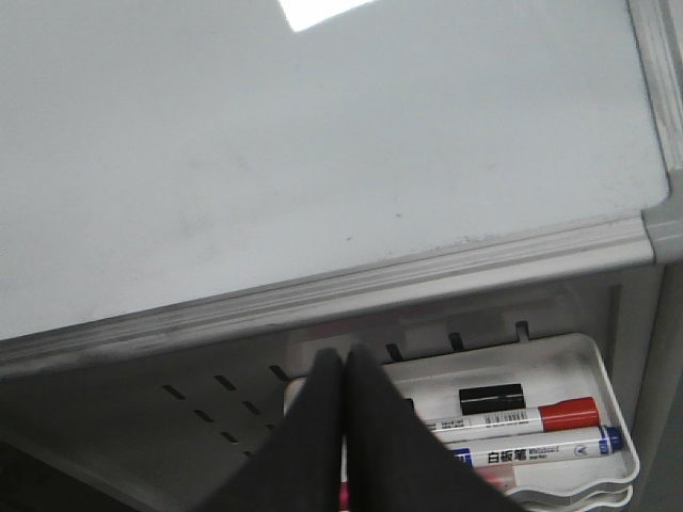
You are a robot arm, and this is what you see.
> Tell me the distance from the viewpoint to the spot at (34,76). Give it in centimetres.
23.5 centimetres
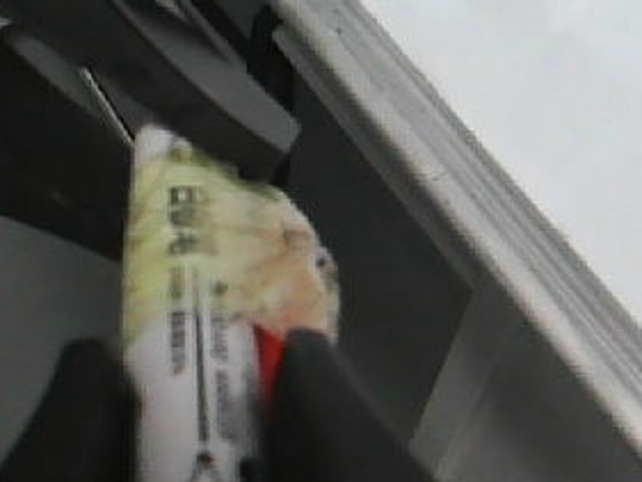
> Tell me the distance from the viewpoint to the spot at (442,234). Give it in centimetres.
30.3 centimetres
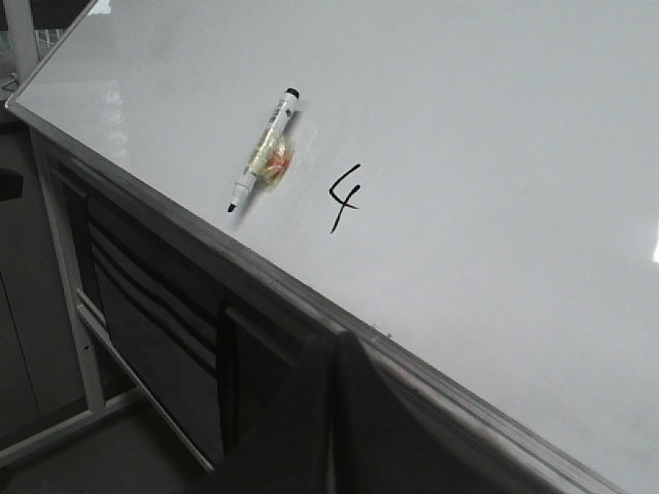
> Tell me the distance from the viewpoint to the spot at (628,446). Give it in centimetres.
25.0 centimetres
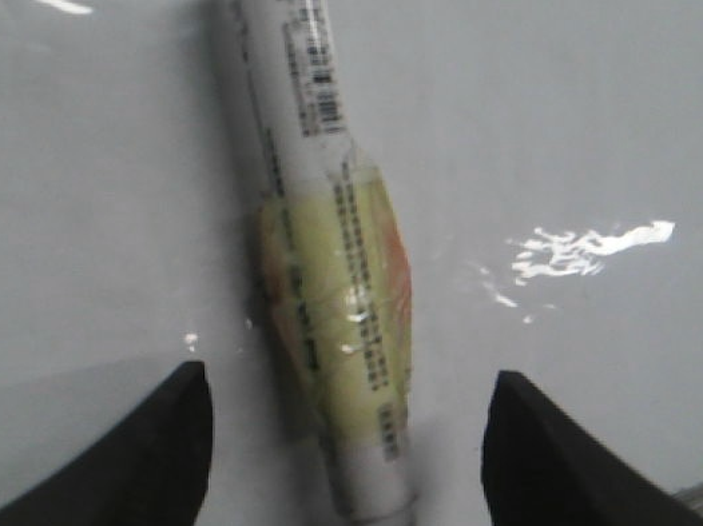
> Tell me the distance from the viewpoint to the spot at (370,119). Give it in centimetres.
14.2 centimetres
